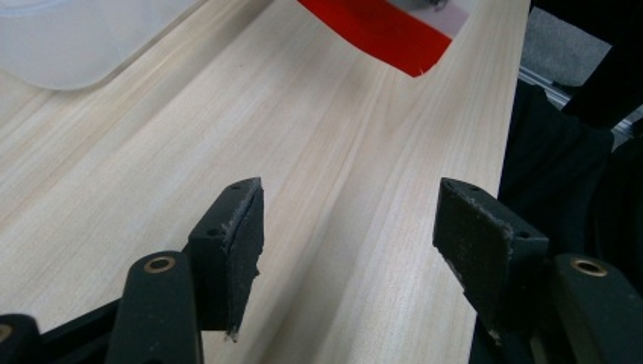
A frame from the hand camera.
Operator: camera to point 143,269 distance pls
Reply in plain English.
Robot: The camera sees point 143,269 at a depth of 6.4 cm.
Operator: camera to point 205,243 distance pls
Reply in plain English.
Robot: The camera sees point 205,243 at a depth of 6.8 cm.
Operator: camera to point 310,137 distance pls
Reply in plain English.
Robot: The camera sees point 310,137 at a depth of 17.3 cm.
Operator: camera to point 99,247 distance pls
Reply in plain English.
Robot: The camera sees point 99,247 at a depth of 12.9 cm.
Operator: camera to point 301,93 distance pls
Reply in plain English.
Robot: The camera sees point 301,93 at a depth of 18.5 cm.
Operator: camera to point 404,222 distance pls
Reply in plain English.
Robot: The camera sees point 404,222 at a depth of 16.2 cm.
